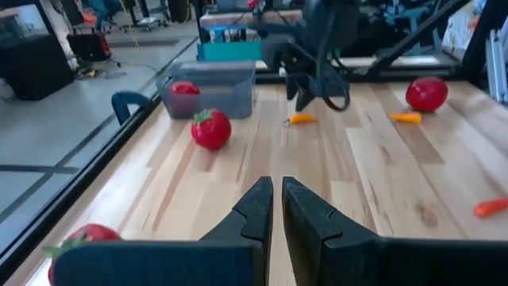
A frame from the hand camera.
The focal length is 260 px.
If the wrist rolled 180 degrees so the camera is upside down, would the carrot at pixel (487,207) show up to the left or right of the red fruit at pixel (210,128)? left
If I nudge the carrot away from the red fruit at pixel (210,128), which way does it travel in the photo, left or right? right
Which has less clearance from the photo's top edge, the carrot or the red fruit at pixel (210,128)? the red fruit
